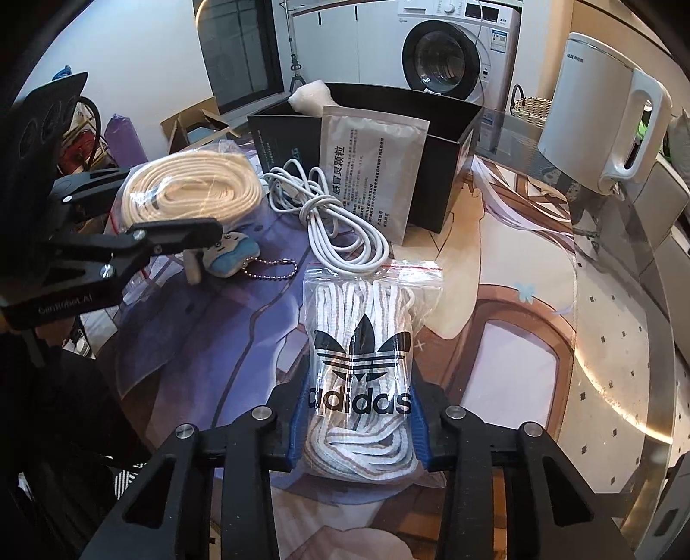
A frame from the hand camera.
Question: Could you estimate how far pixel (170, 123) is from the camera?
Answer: 89.2 cm

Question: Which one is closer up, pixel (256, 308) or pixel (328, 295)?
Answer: pixel (328, 295)

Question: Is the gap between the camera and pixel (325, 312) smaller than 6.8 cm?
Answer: nope

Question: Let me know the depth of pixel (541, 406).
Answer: 11.4 cm

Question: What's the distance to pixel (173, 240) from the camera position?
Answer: 10.8 cm

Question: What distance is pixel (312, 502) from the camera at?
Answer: 9.8 cm

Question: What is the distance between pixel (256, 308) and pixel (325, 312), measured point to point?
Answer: 5.8 cm

